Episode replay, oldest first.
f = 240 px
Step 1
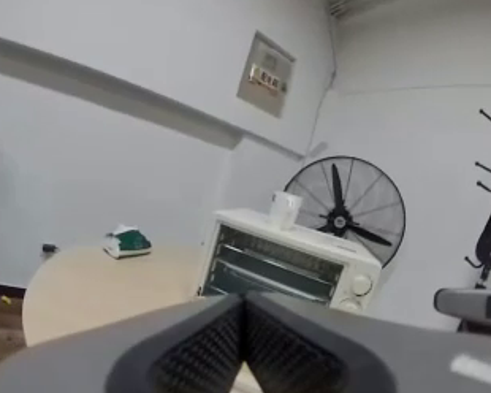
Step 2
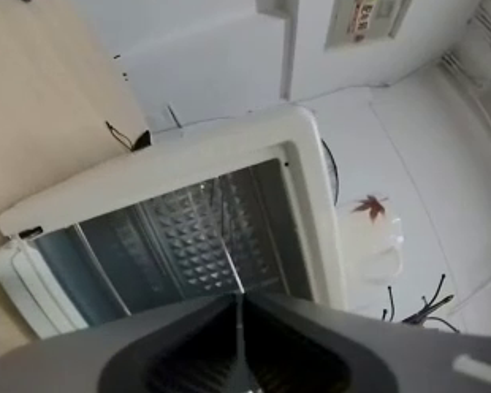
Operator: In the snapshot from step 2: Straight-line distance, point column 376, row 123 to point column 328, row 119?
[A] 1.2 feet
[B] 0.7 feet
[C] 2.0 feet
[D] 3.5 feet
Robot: A
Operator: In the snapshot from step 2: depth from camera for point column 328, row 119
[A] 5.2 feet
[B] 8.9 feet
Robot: A
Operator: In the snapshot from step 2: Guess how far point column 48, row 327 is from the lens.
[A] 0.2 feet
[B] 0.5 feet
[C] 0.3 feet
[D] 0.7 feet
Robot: B
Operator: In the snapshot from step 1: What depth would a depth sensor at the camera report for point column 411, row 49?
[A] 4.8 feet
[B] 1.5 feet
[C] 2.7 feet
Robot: A
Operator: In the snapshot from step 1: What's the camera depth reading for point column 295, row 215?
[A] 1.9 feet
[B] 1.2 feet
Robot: A
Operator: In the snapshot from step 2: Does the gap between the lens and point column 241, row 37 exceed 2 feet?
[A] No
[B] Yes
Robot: B
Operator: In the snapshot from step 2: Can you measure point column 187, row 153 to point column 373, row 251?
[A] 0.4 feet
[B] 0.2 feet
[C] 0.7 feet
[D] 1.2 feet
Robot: C
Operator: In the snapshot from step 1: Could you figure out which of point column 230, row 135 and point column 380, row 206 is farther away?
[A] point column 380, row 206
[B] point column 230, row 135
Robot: B
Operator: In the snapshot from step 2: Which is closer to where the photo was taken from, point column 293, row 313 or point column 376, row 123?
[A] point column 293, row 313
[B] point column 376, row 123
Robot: A
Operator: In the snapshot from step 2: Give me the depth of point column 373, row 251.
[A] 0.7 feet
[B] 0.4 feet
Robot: A
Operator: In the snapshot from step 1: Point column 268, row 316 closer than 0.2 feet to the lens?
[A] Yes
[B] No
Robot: B
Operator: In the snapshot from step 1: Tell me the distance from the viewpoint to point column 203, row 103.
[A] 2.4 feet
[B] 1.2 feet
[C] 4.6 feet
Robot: C
